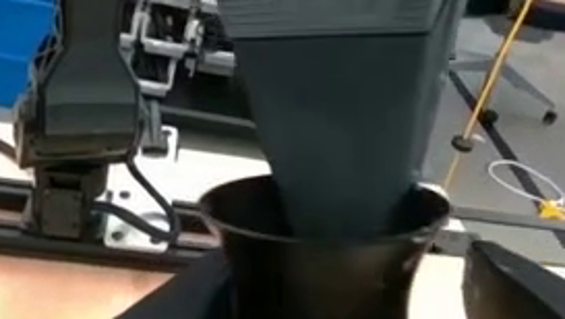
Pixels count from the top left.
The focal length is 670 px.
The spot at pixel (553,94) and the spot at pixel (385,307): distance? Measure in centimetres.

367.9 centimetres

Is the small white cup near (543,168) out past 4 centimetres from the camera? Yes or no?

This image doesn't seem to have a small white cup in it.

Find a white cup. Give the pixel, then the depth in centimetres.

I don't see any white cup in this image.

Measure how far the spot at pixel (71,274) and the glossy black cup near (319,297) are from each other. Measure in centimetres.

47.4 centimetres

